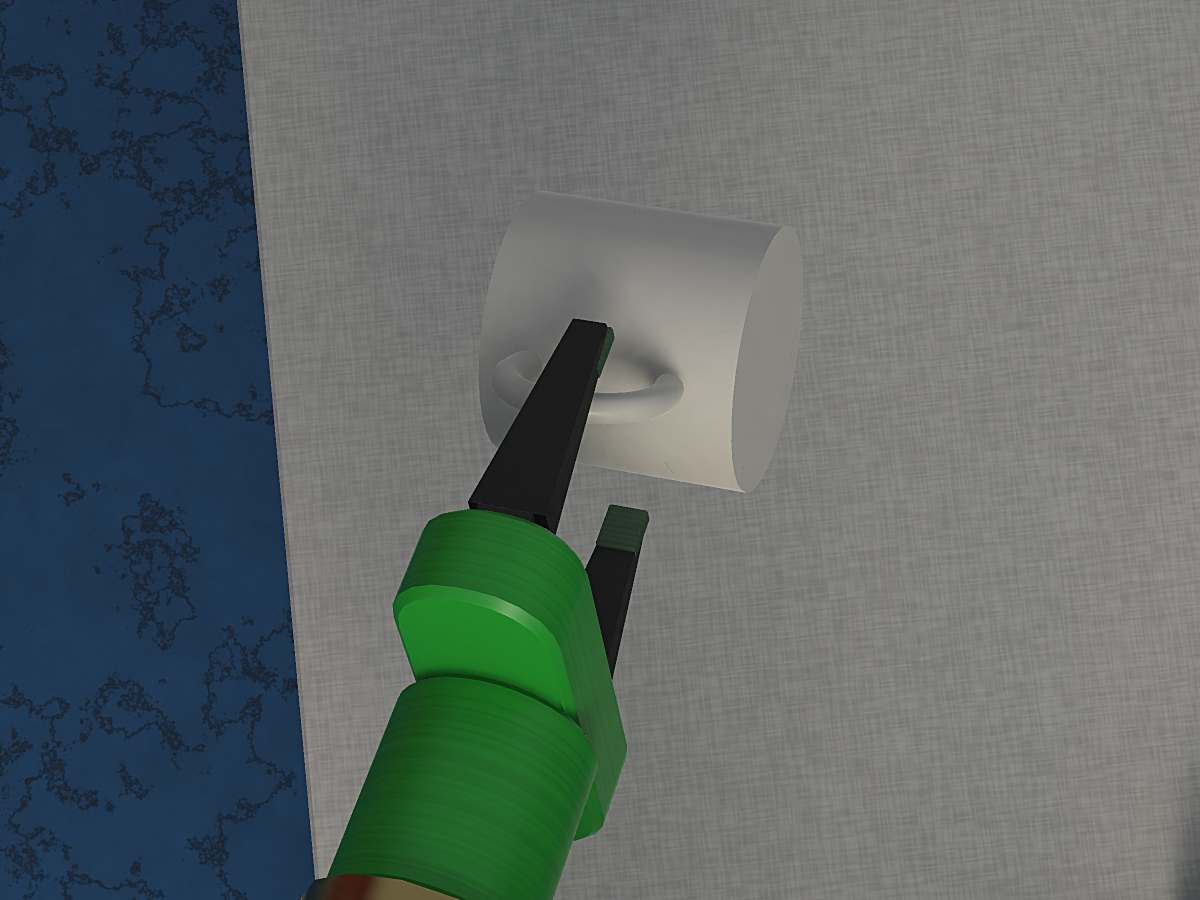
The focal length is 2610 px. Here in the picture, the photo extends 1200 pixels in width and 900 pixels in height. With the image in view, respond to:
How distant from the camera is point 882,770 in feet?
3.861

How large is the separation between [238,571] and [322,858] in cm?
82.2

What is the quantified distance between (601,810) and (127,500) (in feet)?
3.989

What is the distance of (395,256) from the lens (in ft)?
3.986

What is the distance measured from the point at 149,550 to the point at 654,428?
1193mm

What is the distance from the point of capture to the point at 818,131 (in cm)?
122.6

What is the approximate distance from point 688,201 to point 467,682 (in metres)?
0.497

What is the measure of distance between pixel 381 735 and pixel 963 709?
26.3cm

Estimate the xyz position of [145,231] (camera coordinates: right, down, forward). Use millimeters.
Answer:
(-351, -169, 2016)

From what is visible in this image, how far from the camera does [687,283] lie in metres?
0.833

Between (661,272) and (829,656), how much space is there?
38.9cm

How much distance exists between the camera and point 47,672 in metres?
1.959

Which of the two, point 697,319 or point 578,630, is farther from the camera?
point 697,319

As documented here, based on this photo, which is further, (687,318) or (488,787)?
(687,318)

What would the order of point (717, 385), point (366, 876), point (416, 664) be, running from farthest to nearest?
point (717, 385), point (416, 664), point (366, 876)

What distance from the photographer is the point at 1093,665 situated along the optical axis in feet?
3.889

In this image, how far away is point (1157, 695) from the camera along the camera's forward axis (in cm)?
118.3

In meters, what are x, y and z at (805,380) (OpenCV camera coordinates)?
(0.095, -0.032, 1.206)

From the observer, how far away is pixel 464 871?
0.732 metres

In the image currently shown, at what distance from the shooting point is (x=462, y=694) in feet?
2.502

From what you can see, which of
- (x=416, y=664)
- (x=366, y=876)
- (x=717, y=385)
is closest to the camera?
(x=366, y=876)

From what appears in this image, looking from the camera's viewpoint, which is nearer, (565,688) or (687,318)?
(565,688)

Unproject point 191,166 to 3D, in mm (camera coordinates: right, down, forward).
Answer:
(-317, -220, 2025)
